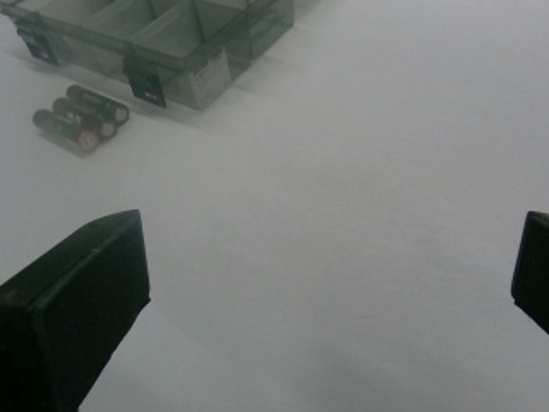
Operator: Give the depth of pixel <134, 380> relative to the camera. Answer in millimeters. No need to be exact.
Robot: 161
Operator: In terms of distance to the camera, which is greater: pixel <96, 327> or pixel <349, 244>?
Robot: pixel <349, 244>
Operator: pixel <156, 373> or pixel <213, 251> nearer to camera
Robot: pixel <156, 373>
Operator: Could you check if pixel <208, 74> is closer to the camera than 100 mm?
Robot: Nope
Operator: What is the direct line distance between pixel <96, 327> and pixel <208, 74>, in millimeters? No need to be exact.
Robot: 201
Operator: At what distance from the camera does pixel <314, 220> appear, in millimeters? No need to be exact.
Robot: 197
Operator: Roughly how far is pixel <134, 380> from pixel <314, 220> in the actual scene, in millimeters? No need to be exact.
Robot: 111
